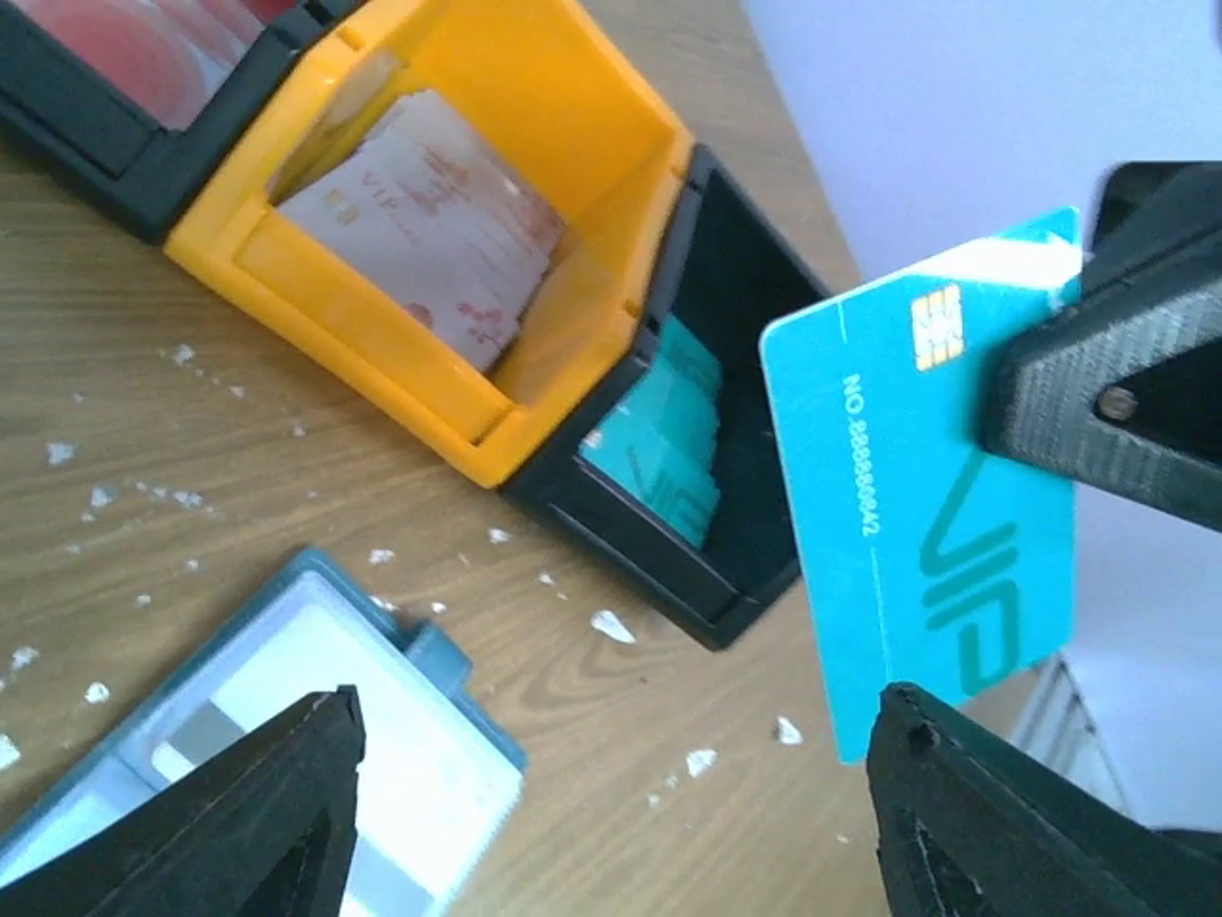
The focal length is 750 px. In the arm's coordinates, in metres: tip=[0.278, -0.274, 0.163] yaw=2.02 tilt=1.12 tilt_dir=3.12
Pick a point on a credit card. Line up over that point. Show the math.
Credit card: at (936, 543)
Spot straight below the gripper: (222, 802)
Offset right in the picture ≈ 0.051 m
Offset up in the picture ≈ 0.032 m
Picture right, in the arm's axes = (cos(yaw), sin(yaw)) = (cos(2.02), sin(2.02)) = (-0.434, 0.901)
Picture up, in the arm's axes = (-sin(yaw), cos(yaw)) = (-0.901, -0.434)
Move = offset right · picture right + offset up · picture up = 0.051 · (-0.434, 0.901) + 0.032 · (-0.901, -0.434) = (-0.051, 0.032) m
Target = tip + move = (0.278, -0.274) + (-0.051, 0.032) = (0.227, -0.242) m
Length of the move = √((-0.051)² + 0.032²) = 0.060 m
Already lined up (within 0.02 m)? 0.060 ≥ 0.02, so no
